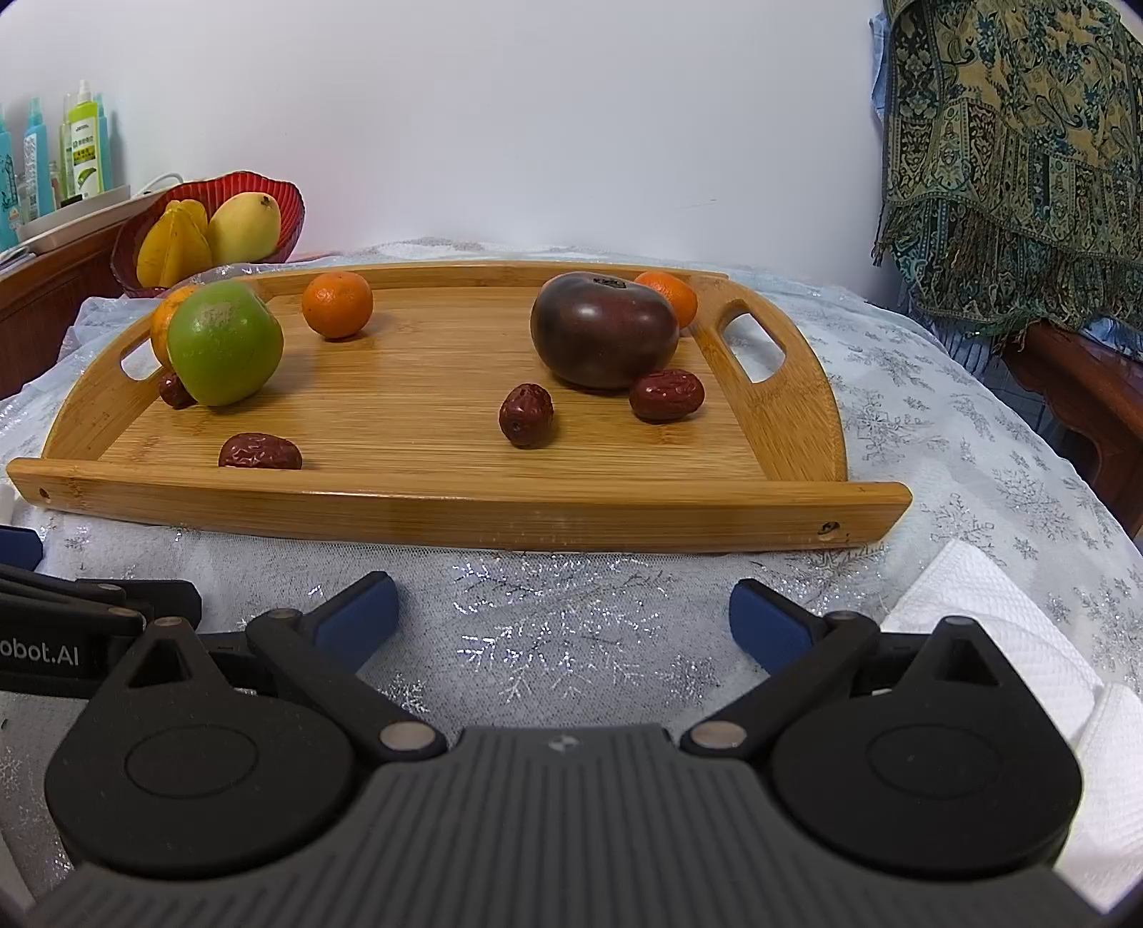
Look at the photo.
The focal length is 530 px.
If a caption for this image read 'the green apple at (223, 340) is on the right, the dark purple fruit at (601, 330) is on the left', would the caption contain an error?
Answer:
Yes
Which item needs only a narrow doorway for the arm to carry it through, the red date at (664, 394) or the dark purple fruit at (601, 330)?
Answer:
The red date
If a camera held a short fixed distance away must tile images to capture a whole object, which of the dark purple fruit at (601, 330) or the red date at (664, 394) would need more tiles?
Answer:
The dark purple fruit
